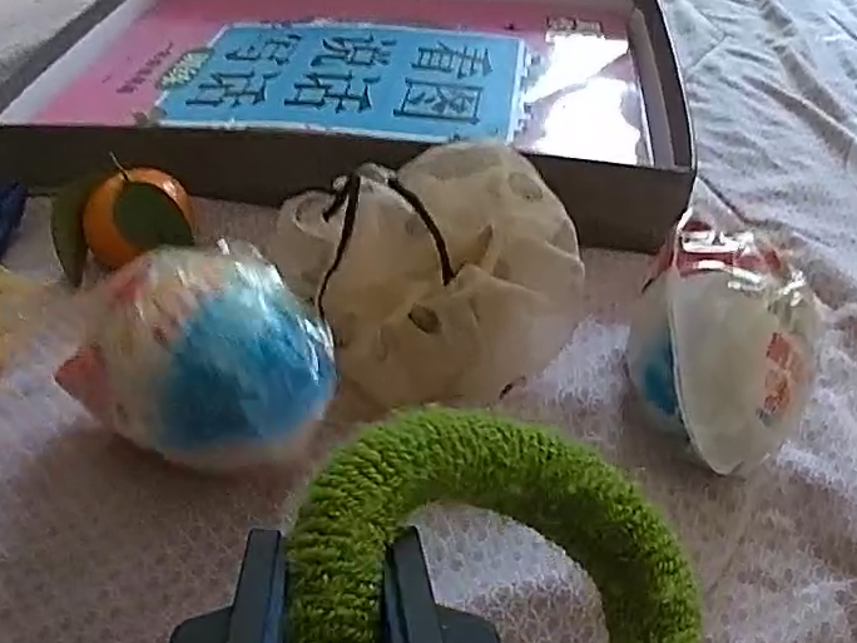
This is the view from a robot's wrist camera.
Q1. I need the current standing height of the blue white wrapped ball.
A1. 46 millimeters

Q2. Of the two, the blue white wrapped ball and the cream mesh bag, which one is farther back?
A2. the cream mesh bag

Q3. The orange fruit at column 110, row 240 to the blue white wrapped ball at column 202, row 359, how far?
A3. 110 millimeters

